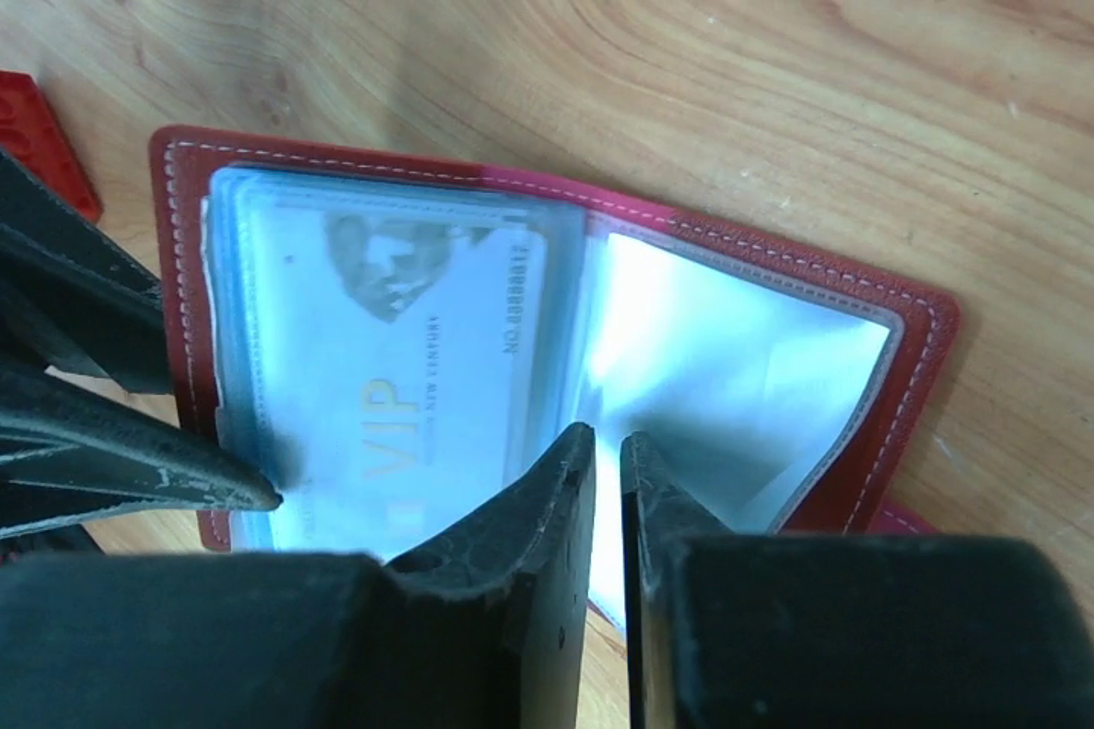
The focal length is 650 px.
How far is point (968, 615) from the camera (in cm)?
3.1
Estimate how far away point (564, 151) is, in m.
0.149
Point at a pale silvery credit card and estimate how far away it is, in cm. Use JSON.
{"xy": [391, 350], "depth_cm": 13.5}
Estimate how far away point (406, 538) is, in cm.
15.9
